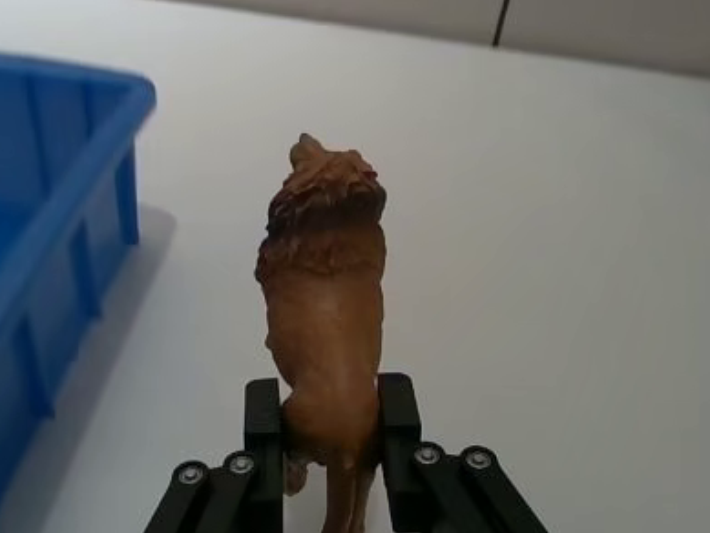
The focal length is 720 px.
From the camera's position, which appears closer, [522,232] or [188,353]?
[188,353]

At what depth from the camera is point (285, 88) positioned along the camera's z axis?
0.443 meters

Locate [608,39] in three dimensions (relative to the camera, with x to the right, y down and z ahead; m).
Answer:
(0.186, -0.167, 0.528)

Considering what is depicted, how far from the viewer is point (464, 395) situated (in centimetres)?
27.8

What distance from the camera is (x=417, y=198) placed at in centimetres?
37.3

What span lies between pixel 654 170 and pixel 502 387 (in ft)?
0.685

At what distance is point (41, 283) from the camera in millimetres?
210

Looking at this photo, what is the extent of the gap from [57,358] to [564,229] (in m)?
0.248

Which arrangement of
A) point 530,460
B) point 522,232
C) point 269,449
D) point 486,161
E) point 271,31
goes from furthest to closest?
1. point 271,31
2. point 486,161
3. point 522,232
4. point 530,460
5. point 269,449

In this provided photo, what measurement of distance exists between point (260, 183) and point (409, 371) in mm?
135

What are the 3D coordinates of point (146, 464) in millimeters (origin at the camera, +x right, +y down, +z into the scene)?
(-68, 64, 234)

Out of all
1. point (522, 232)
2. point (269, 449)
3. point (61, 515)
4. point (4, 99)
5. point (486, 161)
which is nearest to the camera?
point (269, 449)

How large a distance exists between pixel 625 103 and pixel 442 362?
0.926 feet

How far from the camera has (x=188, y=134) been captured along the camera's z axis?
390 millimetres

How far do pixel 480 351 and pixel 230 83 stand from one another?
0.795ft

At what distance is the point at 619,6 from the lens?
512mm

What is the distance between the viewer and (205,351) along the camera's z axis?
0.275m

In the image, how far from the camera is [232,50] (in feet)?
1.555

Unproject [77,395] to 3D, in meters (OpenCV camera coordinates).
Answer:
(-0.098, 0.045, 0.250)

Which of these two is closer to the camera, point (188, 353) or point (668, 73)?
point (188, 353)

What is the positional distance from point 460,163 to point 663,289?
0.408ft

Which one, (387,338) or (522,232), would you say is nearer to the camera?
(387,338)

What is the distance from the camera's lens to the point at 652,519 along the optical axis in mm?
247
